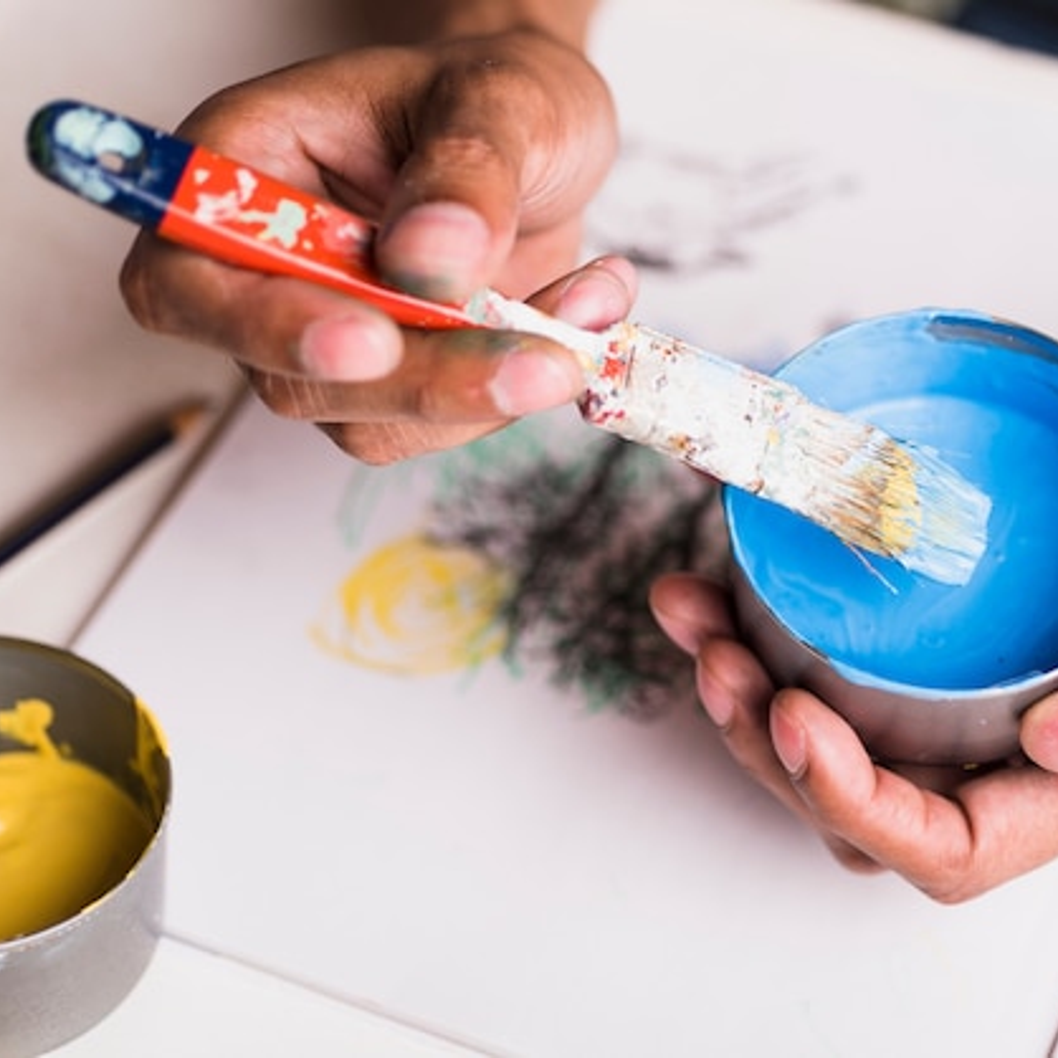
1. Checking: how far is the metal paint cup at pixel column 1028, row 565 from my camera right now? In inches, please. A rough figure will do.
About 20 inches.
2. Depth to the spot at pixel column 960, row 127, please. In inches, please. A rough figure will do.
About 25 inches.
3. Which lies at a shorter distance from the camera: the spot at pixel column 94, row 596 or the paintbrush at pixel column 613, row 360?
The paintbrush at pixel column 613, row 360.
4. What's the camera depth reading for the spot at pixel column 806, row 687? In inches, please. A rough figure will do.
About 20 inches.
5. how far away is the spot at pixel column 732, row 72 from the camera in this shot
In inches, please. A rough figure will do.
About 26 inches.
